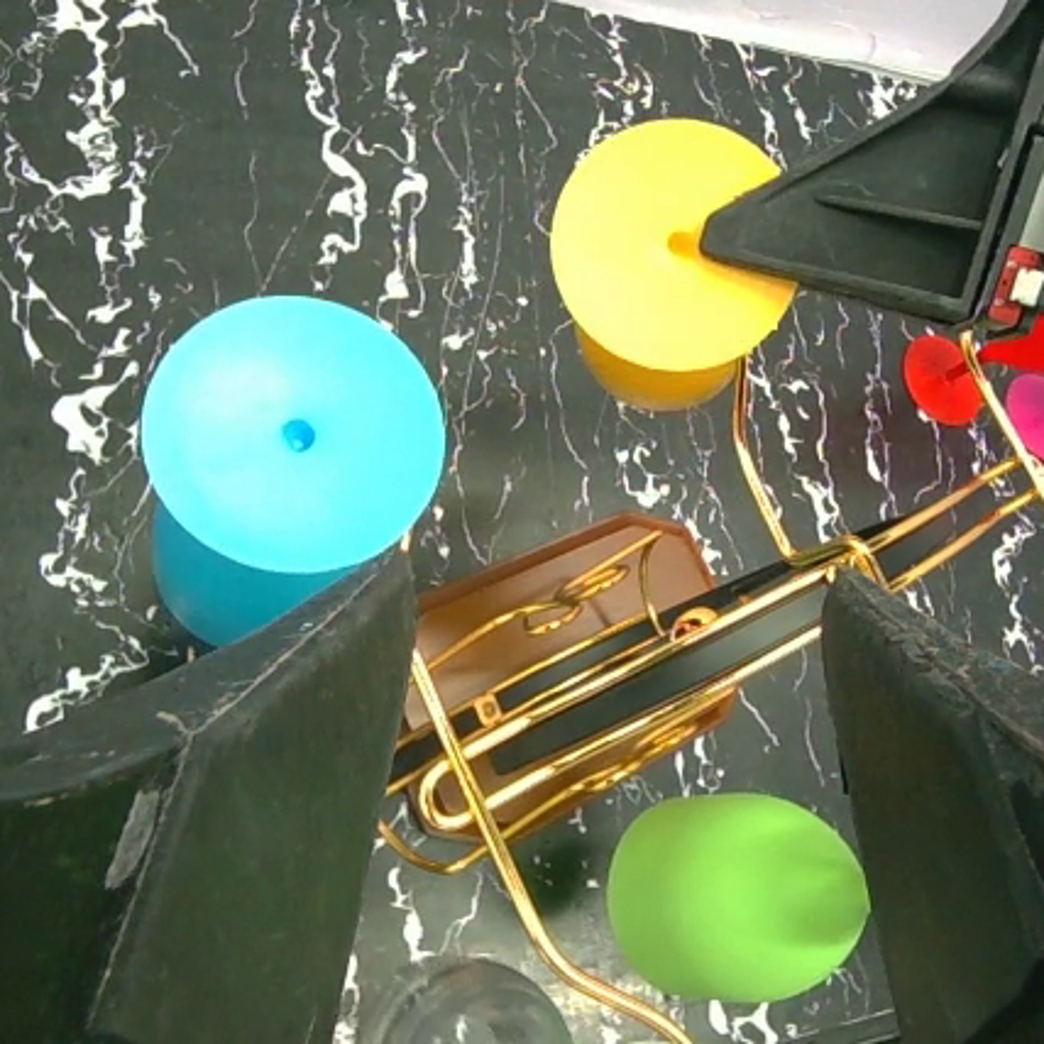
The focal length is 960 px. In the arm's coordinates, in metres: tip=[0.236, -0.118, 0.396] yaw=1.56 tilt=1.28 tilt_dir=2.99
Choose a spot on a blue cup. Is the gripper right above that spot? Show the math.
Blue cup: pixel (292, 414)
Where the gripper would land: (302, 762)
Offset right in the picture ≈ -0.044 m
Offset up in the picture ≈ 0.068 m
Picture right, in the arm's axes = (cos(yaw), sin(yaw)) = (cos(1.56), sin(1.56)) = (0.011, 1.000)
Picture up, in the arm's axes = (-sin(yaw), cos(yaw)) = (-1.000, 0.011)
Move = offset right * picture right + offset up * picture up = -0.044 * (0.011, 1.000) + 0.068 * (-1.000, 0.011) = (-0.068, -0.043) m
Target = tip + move = (0.236, -0.118) + (-0.068, -0.043) = (0.168, -0.161) m
Distance to move = sqrt((-0.068)^2 + (-0.043)^2) = 0.080 m
Lined up (within 0.02 m)? 0.080 >= 0.02, so no
